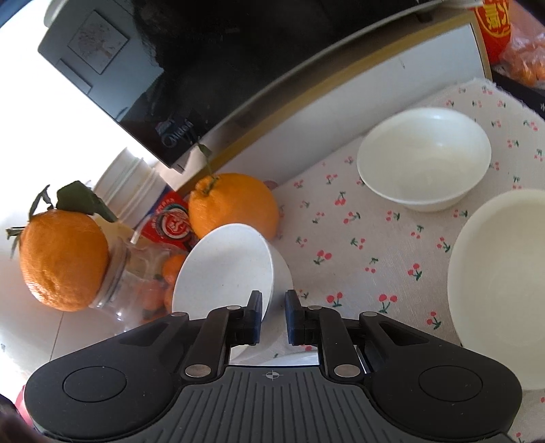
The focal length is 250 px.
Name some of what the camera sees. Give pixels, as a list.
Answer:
- larger white dish [504, 283]

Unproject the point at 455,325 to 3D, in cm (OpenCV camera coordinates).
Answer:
(8.9, 4.4, 9.5)

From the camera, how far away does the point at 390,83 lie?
0.808ft

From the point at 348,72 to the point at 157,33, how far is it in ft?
0.69

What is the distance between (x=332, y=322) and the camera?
0.08 metres

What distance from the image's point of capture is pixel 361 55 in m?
0.23

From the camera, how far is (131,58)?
0.17m

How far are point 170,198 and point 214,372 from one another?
278 mm

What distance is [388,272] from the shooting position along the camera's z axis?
0.18 m

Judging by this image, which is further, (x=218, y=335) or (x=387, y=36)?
(x=387, y=36)

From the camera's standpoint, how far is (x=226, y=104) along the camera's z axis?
0.725 feet

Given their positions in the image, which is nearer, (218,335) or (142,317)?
(218,335)

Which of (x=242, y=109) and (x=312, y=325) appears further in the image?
(x=242, y=109)

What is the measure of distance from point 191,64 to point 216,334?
22.8 cm

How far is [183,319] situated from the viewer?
8.5cm

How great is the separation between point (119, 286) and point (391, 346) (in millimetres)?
231

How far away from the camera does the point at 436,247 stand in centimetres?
16.2

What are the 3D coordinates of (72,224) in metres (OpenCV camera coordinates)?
(-0.175, -0.011, 0.169)
